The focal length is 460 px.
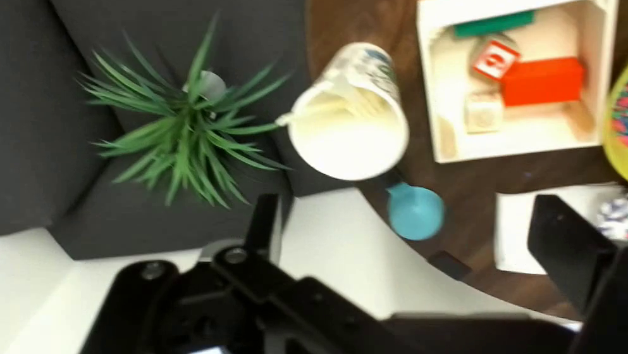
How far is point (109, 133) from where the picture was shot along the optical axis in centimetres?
127.3

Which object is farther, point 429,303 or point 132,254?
point 132,254

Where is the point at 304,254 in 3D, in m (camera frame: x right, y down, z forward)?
(-0.026, 0.210, 1.276)

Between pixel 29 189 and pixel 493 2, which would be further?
pixel 29 189

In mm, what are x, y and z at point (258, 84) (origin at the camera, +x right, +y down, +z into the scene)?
(-131, -221, 1101)

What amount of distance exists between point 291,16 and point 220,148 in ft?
1.151

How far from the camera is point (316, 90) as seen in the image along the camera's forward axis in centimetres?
33.1

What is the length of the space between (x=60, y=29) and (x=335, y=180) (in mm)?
828

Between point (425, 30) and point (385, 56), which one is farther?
point (385, 56)

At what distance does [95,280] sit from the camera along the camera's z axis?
4.688ft

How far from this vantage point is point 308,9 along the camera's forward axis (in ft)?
1.352

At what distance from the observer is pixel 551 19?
0.379 m

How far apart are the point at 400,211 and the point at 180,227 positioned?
0.907 meters

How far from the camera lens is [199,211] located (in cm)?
122.9

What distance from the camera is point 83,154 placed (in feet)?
3.950

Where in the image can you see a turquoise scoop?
(415, 213)

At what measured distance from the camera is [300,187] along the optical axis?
4.594 feet

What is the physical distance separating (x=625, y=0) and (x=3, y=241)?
4.767 feet
